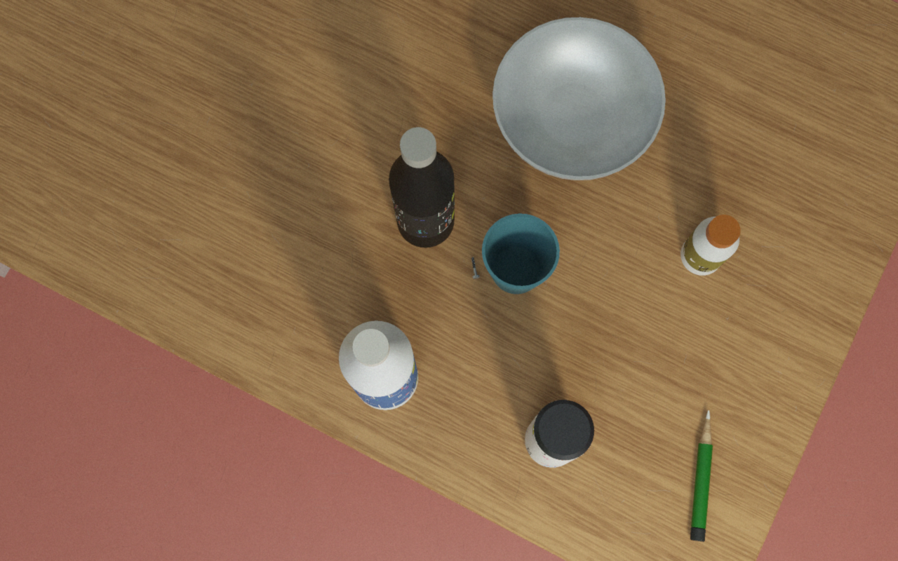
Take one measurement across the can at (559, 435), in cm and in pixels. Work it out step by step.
Physical size: about 5.2 cm
Opposite edges: (545, 406), (572, 460)
Size in the image = sqrt((572 - 545)^2 + (460 - 406)^2) = 60 px
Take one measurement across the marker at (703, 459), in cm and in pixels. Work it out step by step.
Physical size: about 12.6 cm
Opposite edges: (697, 541), (708, 411)
Size in the image = sqrt((708 - 697)^2 + (541 - 411)^2) = 130 px
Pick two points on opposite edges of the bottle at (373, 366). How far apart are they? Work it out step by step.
Physical size: about 6.2 cm
Opposite edges: (344, 377), (412, 354)
Size in the image = sqrt((412 - 344)^2 + (377 - 354)^2) = 72 px
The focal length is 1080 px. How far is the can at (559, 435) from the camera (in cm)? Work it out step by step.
Depth = focal length * physical size / size in the image = 1080 * 5.2 / 60 = 93.6 cm
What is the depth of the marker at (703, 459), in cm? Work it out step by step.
Depth = focal length * physical size / size in the image = 1080 * 12.6 / 130 = 104.7 cm
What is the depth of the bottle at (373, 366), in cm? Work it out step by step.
Depth = focal length * physical size / size in the image = 1080 * 6.2 / 72 = 93.0 cm
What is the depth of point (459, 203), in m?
1.127
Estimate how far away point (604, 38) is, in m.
1.129
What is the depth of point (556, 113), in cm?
114.4
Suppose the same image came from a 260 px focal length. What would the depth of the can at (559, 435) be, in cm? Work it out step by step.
Depth = focal length * physical size / size in the image = 260 * 5.2 / 60 = 22.5 cm
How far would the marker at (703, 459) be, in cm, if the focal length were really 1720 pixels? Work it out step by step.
Depth = focal length * physical size / size in the image = 1720 * 12.6 / 130 = 166.7 cm
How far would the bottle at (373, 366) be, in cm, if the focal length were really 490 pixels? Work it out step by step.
Depth = focal length * physical size / size in the image = 490 * 6.2 / 72 = 42.2 cm
